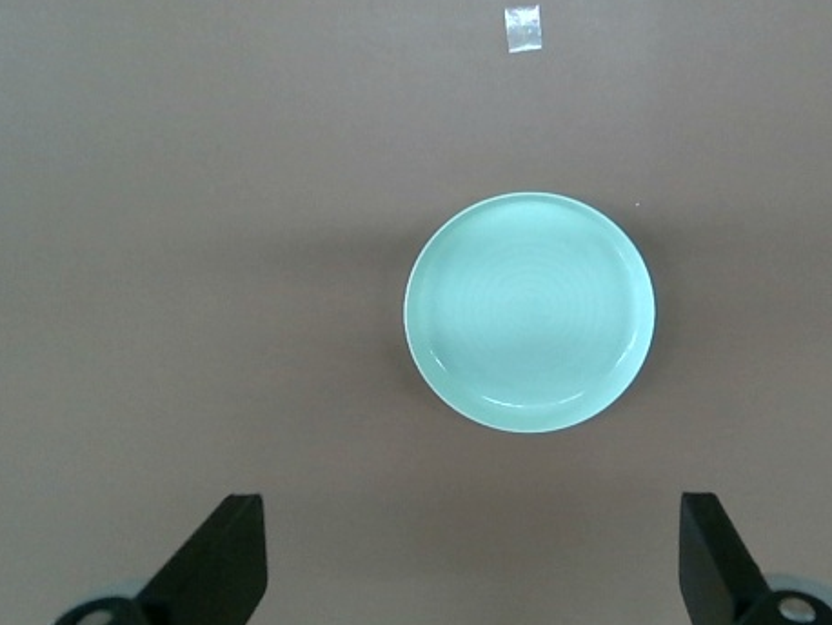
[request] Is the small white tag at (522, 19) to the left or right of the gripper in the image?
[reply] right
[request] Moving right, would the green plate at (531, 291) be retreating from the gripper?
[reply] yep
